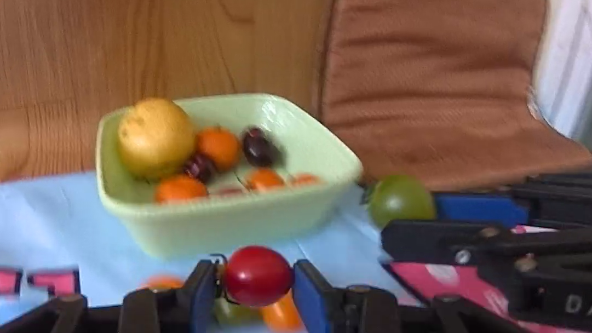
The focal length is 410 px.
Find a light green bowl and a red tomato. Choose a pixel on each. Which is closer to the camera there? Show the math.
Light green bowl: pixel (228, 223), depth ≈ 24.1 cm
Red tomato: pixel (258, 275), depth ≈ 14.3 cm
Depths: 14.3 < 24.1
Closer: red tomato
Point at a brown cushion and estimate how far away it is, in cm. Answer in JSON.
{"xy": [436, 72], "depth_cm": 43.9}
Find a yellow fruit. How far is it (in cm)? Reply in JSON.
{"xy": [156, 136], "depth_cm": 30.3}
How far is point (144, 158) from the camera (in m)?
0.304
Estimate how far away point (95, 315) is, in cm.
9.4
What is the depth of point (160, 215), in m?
0.216
